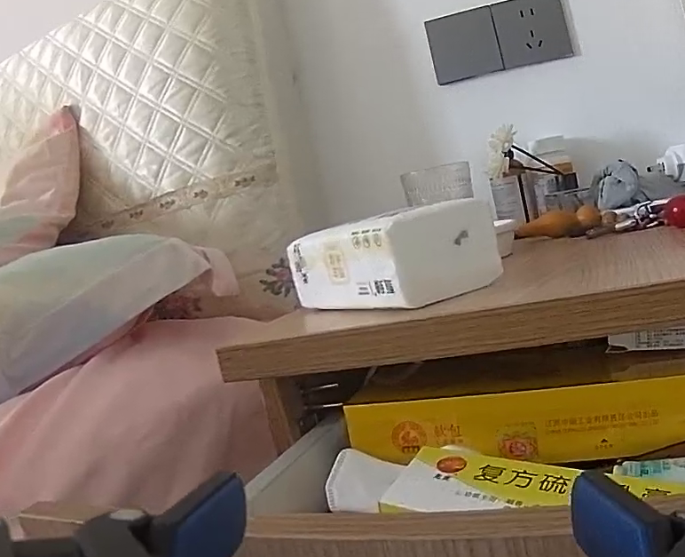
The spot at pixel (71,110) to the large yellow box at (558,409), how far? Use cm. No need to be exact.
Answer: 79
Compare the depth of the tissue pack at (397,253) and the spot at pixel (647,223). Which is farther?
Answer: spot at pixel (647,223)
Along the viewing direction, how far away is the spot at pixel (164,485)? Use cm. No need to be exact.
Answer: 48
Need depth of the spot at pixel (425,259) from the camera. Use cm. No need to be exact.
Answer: 40
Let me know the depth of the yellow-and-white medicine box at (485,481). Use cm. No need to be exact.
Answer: 31
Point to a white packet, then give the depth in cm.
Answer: (362,481), 36 cm
